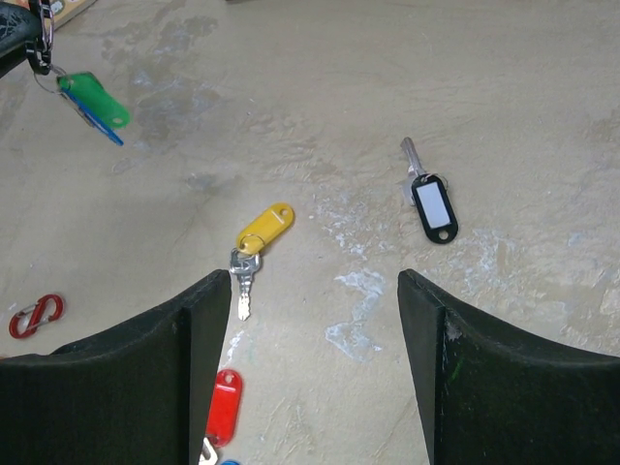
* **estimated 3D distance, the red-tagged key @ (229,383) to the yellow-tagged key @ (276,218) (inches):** 4.7
